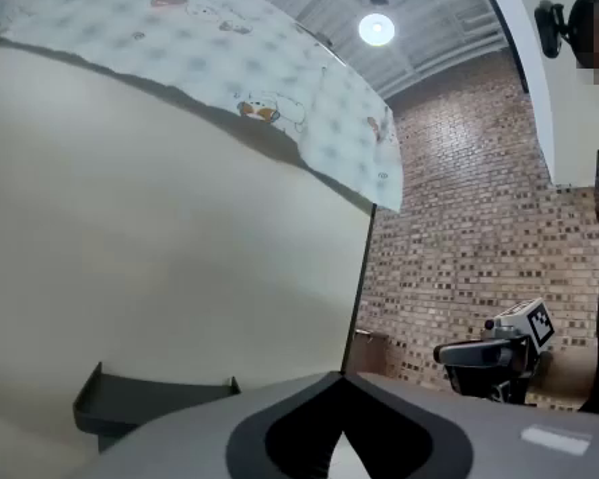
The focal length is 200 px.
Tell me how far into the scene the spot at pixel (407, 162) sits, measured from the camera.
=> 2.479 m
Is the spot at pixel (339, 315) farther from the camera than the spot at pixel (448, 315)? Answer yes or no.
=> No
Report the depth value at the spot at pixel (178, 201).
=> 0.266 m
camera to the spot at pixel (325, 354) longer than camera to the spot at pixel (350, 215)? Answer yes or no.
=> No
